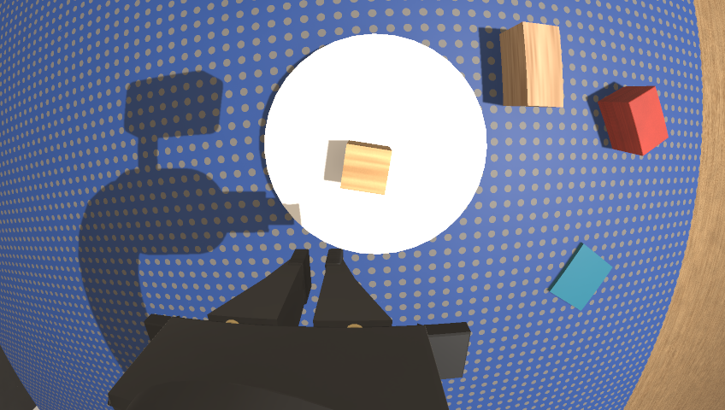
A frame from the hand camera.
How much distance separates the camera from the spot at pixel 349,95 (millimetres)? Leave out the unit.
219
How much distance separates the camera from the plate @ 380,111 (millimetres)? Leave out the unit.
222
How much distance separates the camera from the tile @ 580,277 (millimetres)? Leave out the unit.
255
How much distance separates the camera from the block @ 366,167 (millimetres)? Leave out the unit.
204
